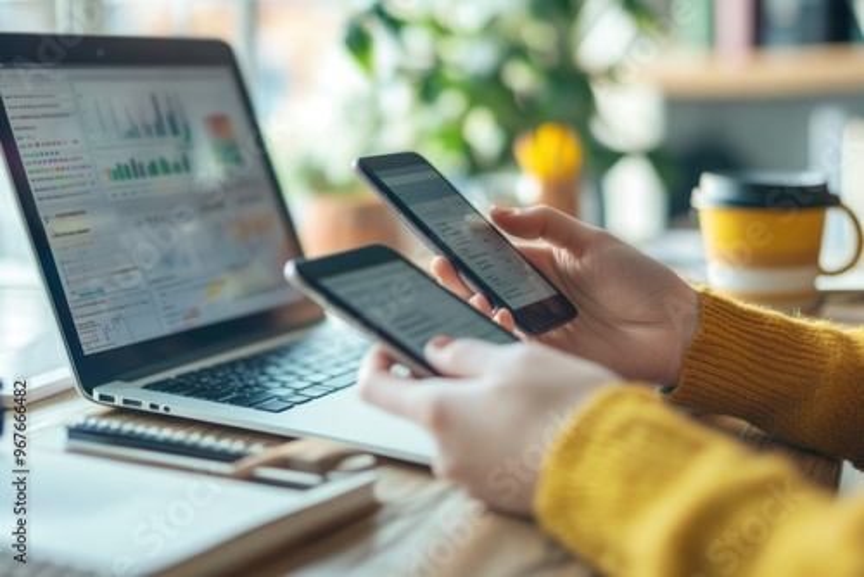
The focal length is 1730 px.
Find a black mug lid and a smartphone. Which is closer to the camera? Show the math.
Black mug lid: pixel (762, 190), depth ≈ 116.0 cm
Smartphone: pixel (391, 303), depth ≈ 83.0 cm
Depths: 83.0 < 116.0
Answer: smartphone
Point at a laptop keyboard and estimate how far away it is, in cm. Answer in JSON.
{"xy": [273, 375], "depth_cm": 97.6}
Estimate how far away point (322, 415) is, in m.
0.893
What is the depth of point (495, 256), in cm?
96.0
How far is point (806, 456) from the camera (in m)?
0.903
